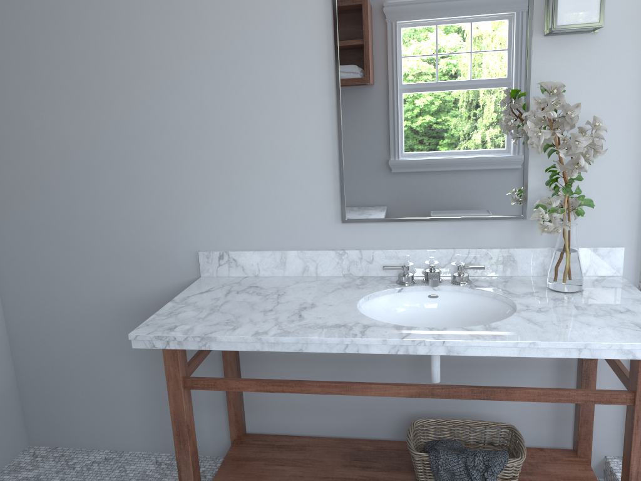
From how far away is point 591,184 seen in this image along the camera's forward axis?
6.65 ft

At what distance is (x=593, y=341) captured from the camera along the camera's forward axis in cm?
153

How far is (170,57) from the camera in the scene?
2176mm

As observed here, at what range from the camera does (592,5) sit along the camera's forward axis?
1.81 metres

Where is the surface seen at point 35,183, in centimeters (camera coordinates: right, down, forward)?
(-123, -25, 240)

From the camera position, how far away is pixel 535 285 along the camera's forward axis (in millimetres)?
2016

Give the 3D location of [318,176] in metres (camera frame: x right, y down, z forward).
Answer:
(-0.01, -0.25, 2.19)

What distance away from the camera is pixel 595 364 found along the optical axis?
2.07 m

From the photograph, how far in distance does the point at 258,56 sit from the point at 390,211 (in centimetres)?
78

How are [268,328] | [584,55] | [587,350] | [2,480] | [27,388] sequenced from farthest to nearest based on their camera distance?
1. [27,388]
2. [2,480]
3. [584,55]
4. [268,328]
5. [587,350]

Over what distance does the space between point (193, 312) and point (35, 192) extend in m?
1.04

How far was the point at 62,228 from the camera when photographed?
7.98 feet

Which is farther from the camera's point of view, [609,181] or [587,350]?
[609,181]

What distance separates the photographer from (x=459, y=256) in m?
2.15

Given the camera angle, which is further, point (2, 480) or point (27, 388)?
point (27, 388)

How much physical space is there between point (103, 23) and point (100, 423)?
1795mm

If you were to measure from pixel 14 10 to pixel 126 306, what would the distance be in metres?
1.30

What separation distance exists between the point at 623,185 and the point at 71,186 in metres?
2.19

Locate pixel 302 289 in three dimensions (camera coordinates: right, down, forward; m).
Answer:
(-0.07, 0.19, 2.11)

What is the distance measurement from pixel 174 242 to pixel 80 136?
59 centimetres

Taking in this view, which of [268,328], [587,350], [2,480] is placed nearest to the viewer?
[587,350]

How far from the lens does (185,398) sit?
72.3 inches

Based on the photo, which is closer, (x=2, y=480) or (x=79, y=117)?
(x=79, y=117)
